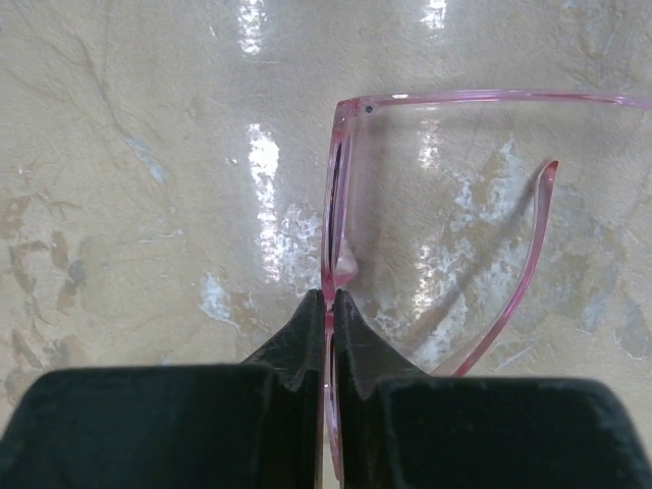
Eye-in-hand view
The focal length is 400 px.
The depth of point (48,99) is 168 mm.
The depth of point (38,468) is 29 mm.
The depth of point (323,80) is 156 mm.
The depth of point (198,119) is 165 mm.
